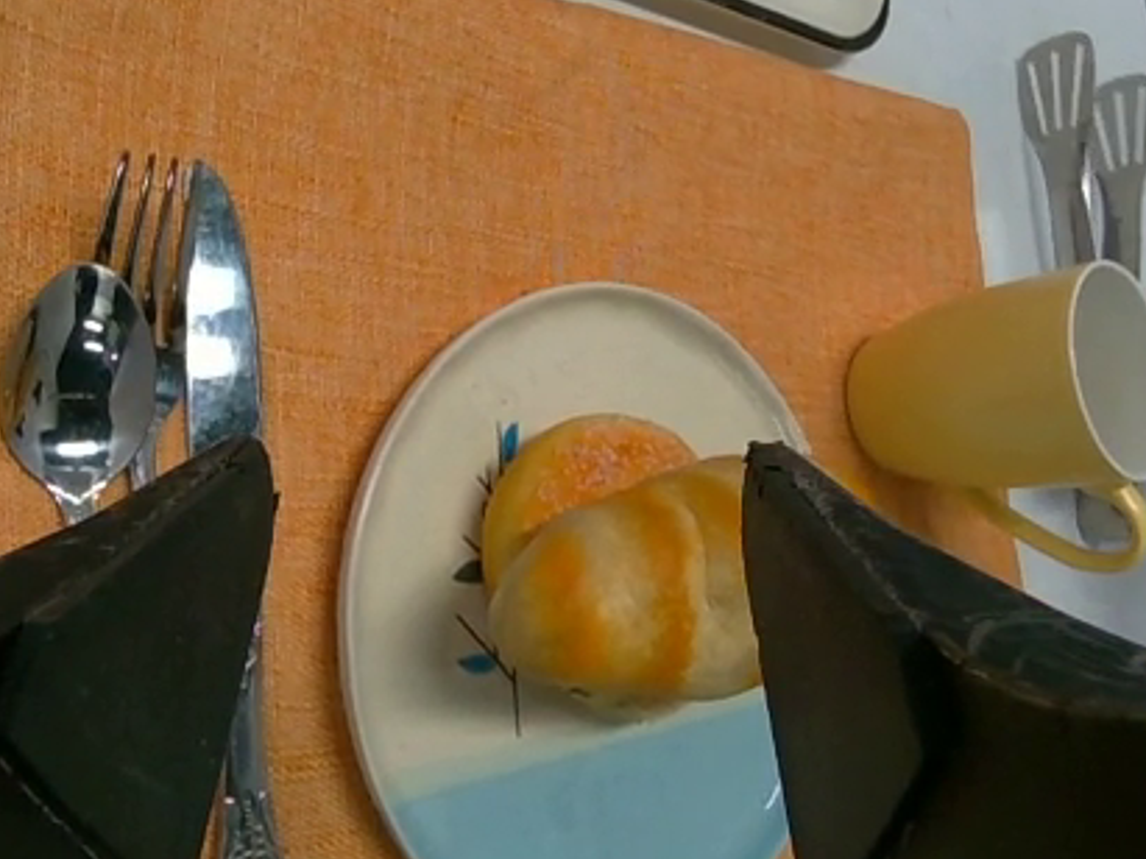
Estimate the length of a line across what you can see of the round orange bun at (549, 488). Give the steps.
Real size ~ 6.2 cm
Edges: (481, 533), (651, 421)
Apparent size = sqrt((651 - 481)**2 + (533 - 421)**2) = 204 px
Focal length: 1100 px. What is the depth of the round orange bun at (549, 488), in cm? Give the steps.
Depth = focal length * real size / apparent size = 1100 * 6.2 / 204 = 33.4 cm
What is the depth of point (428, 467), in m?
0.314
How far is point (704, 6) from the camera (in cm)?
43.7
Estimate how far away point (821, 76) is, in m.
0.457
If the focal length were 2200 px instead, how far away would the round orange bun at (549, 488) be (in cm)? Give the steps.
Depth = focal length * real size / apparent size = 2200 * 6.2 / 204 = 66.9 cm
